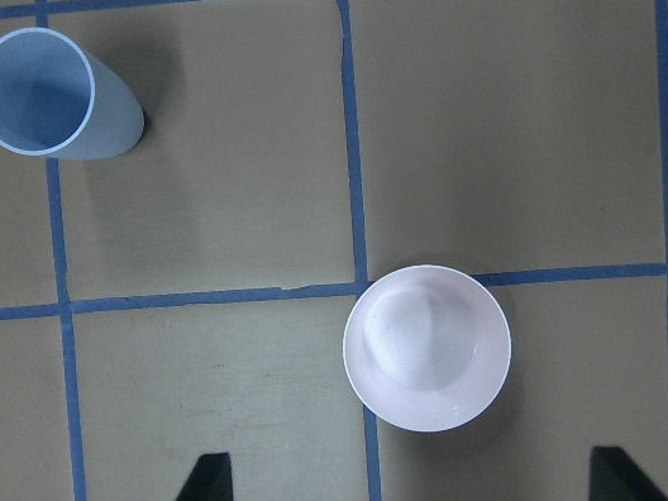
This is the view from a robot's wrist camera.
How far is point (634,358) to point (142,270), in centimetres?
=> 39.4 centimetres
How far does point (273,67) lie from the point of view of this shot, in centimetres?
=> 46.3 centimetres
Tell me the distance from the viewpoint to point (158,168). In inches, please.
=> 18.7 inches
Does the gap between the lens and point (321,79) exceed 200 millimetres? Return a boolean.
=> true
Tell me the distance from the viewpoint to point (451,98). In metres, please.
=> 0.451 metres
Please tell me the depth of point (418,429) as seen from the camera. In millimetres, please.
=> 409 millimetres
